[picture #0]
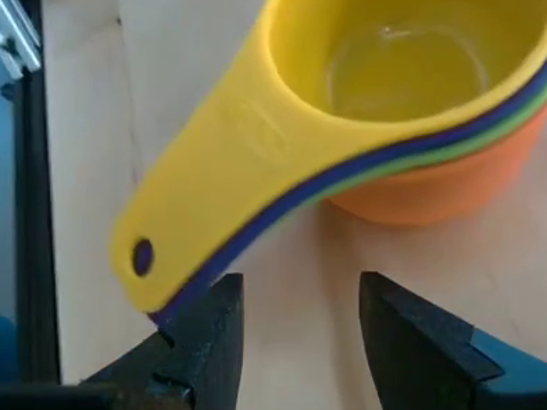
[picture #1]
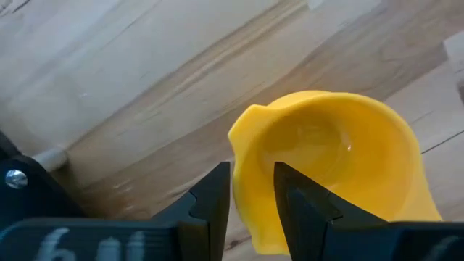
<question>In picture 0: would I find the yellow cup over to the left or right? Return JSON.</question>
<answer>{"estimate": "right"}</answer>
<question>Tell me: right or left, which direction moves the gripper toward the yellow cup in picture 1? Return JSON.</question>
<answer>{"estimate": "right"}</answer>
